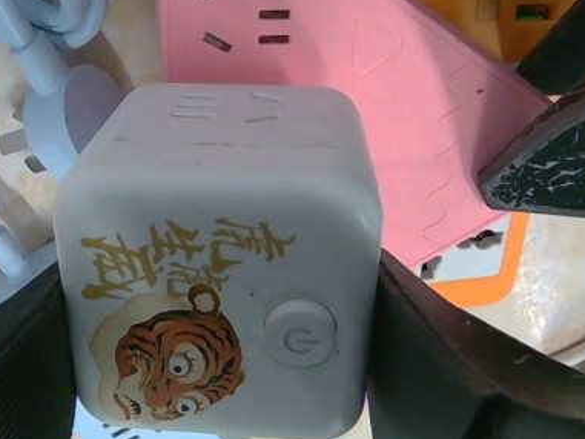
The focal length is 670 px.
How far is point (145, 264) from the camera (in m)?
0.114
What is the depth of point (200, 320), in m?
0.116
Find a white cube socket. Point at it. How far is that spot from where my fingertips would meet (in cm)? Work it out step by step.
Where the fingertips would meet: pixel (227, 264), depth ≈ 14.9 cm
White cube socket: pixel (217, 255), depth ≈ 11.2 cm
Ahead = object depth − fingertip depth = 11.2 − 14.9 = -3.7 cm
Right of the fingertips ≈ -0.2 cm
Down from the fingertips ≈ -0.6 cm
Total distance = √(ahead² + right² + down²) = √((-3.7)² + (-0.2)² + (-0.6)²) = 3.8 cm
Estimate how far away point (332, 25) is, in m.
0.166
